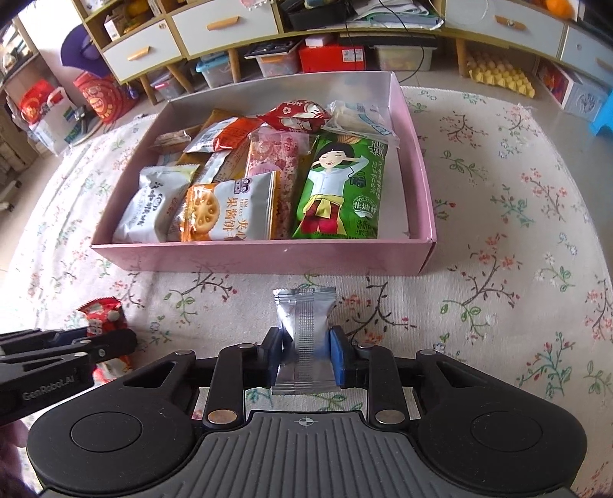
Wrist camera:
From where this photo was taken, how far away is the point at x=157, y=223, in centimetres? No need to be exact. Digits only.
19
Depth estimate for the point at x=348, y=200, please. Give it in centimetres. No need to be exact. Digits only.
16
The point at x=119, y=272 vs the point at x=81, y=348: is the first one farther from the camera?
Yes.
